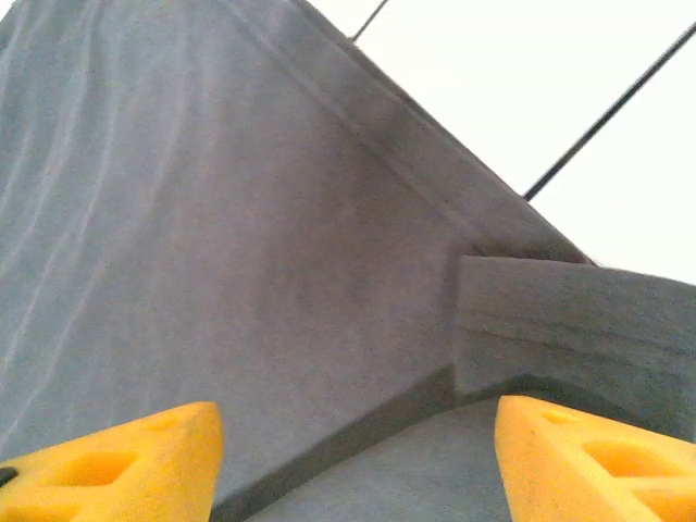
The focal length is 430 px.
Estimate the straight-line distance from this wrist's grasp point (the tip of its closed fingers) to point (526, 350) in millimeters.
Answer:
70

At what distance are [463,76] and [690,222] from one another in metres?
0.089

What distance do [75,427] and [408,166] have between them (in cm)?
21.8

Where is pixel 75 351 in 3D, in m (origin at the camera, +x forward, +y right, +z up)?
(0.233, -0.149, -0.047)

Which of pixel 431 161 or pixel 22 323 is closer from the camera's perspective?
pixel 431 161

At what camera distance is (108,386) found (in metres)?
0.220

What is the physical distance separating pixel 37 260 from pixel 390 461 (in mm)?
239

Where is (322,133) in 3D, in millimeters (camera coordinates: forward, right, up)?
(183, -11, 56)

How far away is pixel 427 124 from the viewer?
0.164 m

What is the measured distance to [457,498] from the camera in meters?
0.141

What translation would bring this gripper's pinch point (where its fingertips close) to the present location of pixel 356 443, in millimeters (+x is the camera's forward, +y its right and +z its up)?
(69, 1, -33)

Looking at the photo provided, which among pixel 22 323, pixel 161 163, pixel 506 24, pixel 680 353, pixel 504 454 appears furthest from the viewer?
pixel 22 323

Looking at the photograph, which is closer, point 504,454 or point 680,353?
point 504,454

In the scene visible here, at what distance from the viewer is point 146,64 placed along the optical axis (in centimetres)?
23.4

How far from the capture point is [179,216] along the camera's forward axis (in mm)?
211

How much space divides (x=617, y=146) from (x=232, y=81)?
0.548ft

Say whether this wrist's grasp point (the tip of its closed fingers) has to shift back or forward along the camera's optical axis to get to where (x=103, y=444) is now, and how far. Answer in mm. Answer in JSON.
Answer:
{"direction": "back", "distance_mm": 21}

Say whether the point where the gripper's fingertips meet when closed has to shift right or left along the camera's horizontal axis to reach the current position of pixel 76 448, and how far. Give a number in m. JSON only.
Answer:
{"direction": "left", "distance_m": 0.047}

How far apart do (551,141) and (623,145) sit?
0.069 ft

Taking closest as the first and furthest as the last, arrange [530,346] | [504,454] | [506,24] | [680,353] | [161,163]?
[504,454] < [680,353] < [530,346] < [506,24] < [161,163]

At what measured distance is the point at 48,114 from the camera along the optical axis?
26.8 cm

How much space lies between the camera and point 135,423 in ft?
0.264

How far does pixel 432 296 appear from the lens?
15.6cm

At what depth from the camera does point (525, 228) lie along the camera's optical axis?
0.145 metres

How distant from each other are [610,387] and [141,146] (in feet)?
0.774

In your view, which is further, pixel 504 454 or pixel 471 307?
pixel 471 307

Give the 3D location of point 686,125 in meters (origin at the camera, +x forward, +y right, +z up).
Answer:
(0.130, 0.103, 0.043)
